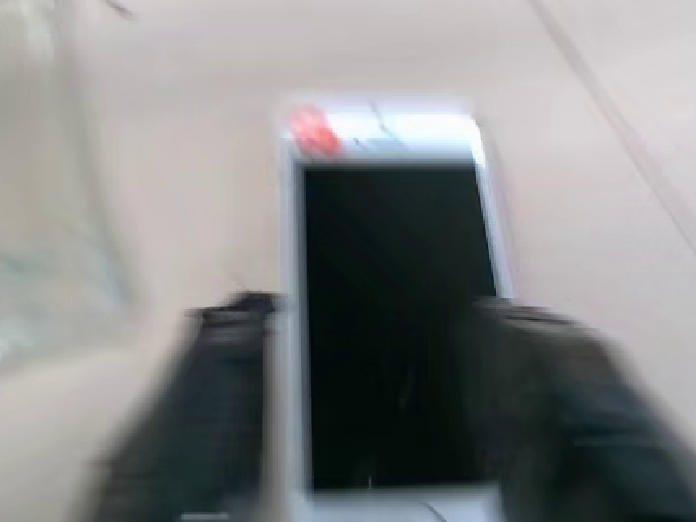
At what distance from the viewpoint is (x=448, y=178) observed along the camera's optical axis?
174mm

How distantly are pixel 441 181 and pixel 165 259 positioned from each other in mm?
75

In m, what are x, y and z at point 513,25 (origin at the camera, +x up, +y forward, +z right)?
(0.074, 0.204, 0.051)

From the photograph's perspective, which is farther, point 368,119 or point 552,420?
point 368,119

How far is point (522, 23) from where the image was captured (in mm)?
205

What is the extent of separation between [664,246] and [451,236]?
0.192 ft

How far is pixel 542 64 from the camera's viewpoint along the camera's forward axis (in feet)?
0.648

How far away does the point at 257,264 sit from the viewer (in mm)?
156

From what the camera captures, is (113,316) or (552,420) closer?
(552,420)

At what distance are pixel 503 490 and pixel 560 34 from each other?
0.166 meters

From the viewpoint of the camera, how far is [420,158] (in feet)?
0.576

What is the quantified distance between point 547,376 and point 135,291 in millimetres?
106

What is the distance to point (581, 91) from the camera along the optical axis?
0.636ft

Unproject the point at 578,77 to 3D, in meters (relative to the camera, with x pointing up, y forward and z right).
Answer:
(0.055, 0.196, 0.069)

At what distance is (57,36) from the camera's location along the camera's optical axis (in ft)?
0.600

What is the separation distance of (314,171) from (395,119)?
1.17 inches

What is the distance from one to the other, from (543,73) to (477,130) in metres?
0.032

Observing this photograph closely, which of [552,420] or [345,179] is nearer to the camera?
[552,420]

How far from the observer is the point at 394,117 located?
0.593ft

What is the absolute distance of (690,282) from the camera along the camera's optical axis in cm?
17.0

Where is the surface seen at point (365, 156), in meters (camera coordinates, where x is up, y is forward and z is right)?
(0.028, 0.173, 0.004)
